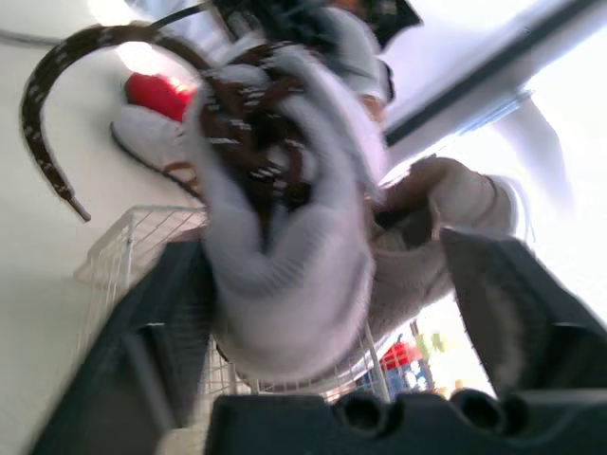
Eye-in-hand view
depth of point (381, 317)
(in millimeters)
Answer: Looks like 264 mm.
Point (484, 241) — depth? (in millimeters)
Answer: 84 mm or so.
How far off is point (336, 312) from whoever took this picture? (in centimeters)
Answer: I'd say 7.7 cm.
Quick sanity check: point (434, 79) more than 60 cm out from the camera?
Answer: yes
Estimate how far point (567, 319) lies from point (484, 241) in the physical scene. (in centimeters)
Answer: It's about 2.5 cm.
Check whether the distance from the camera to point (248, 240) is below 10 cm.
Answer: yes
